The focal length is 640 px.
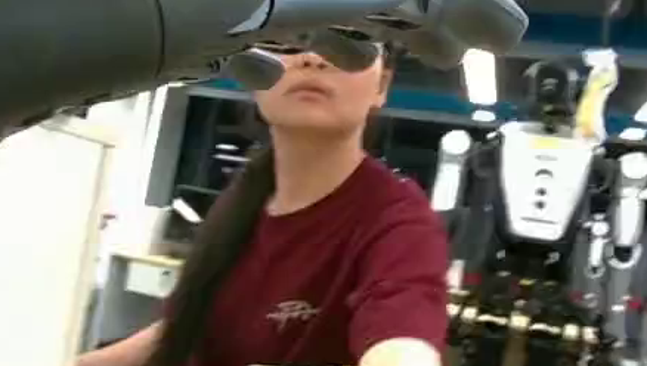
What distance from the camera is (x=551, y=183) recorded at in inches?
72.15

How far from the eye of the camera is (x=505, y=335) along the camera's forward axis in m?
1.930

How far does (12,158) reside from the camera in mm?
520

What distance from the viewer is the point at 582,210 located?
1.808 m

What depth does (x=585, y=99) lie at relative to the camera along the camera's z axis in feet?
6.112

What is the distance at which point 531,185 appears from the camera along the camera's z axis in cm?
184.8

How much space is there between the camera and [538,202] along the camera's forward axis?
1.832 m

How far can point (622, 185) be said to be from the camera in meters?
1.873

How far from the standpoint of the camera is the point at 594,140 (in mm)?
1838
